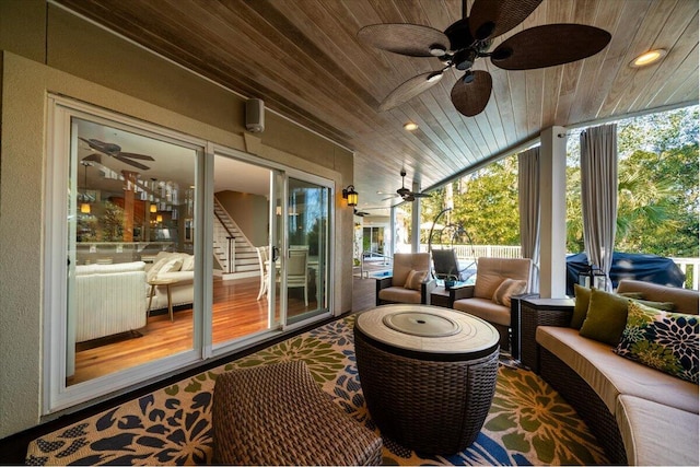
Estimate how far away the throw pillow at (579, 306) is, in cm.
217.5
